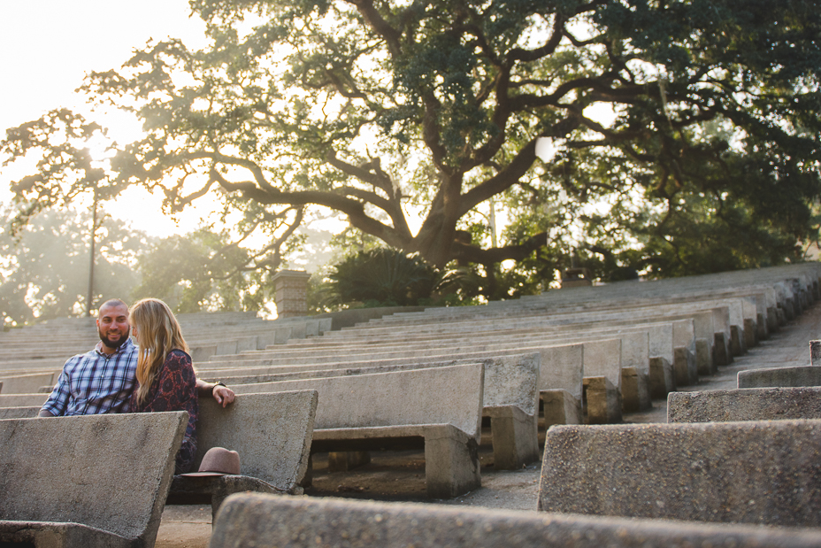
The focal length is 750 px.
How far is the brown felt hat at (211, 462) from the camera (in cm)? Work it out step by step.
Edges: (182, 474), (239, 473)
True span ≈ 23.6 cm
Apparent span = √((239 − 182)² + (474 − 473)²) = 57 px
Distance from the camera = focal length × true span ÷ apparent span = 750 × 23.6 ÷ 57 = 310.5 cm
